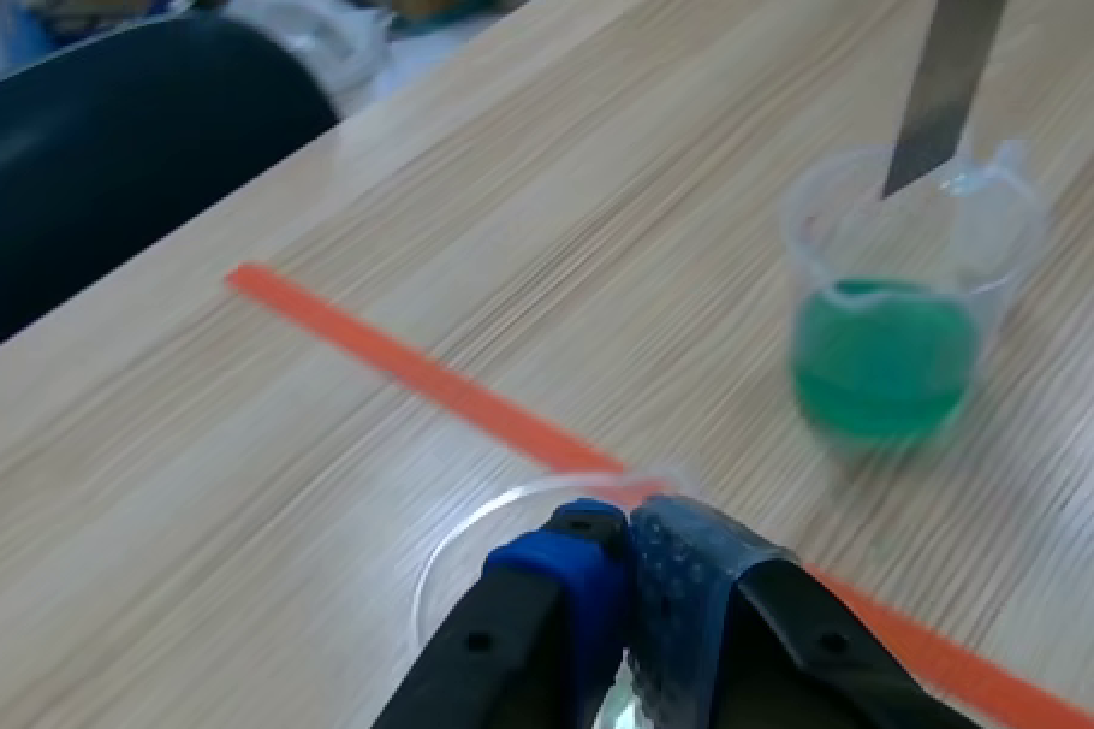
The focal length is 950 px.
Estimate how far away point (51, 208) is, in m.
0.531
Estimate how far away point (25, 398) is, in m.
0.467
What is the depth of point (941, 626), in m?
0.336
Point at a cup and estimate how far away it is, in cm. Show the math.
Pixel: (895, 299)
Opposite edges: (799, 299), (1015, 291)
Size in the image = √((1015 − 799)² + (299 − 291)²) = 216 px
True size ≈ 7.7 cm
Distance = focal length × true size ÷ size in the image = 950 × 7.7 ÷ 216 = 33.9 cm
